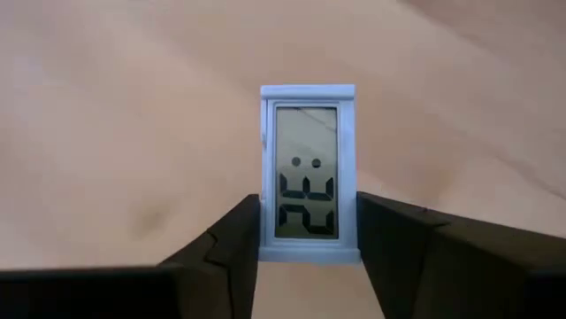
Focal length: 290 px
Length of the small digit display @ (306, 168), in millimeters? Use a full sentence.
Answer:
Judging from the image, the small digit display @ (306, 168) is about 60 mm long.
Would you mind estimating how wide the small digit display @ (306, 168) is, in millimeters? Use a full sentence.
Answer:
The physical width of the small digit display @ (306, 168) comes out to 32 mm.
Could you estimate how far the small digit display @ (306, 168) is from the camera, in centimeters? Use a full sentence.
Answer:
The depth of the small digit display @ (306, 168) is 10.0 cm.
